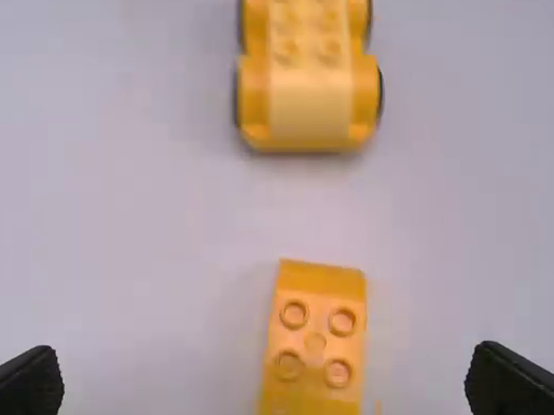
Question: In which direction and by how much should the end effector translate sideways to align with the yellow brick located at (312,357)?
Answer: From here, 1.5 centimeters to the right.

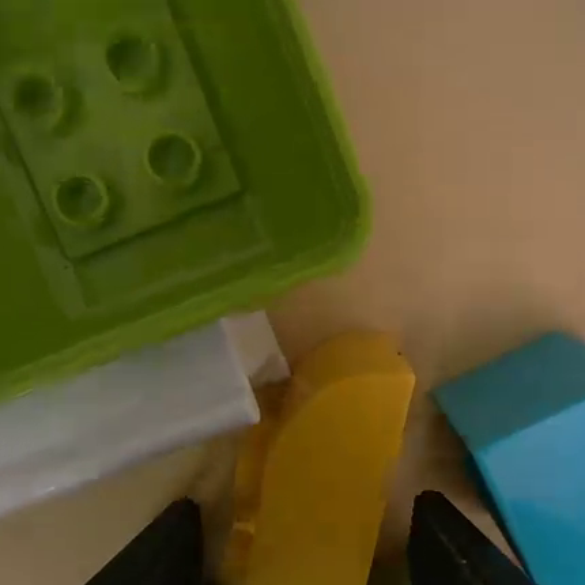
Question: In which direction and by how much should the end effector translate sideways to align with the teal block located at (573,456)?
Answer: From here, 4.0 centimeters to the right.

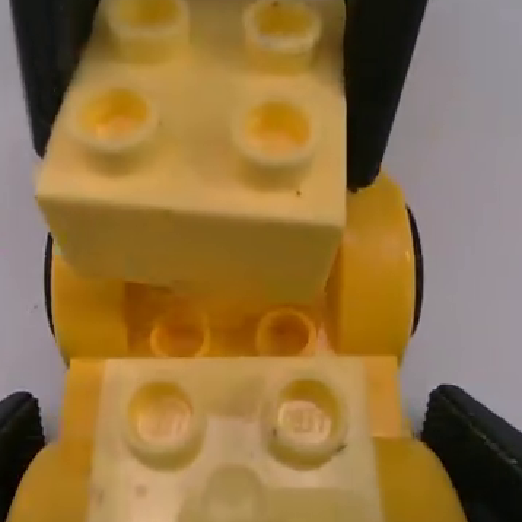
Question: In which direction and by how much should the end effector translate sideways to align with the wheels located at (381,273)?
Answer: From here, 2.0 centimeters to the right.

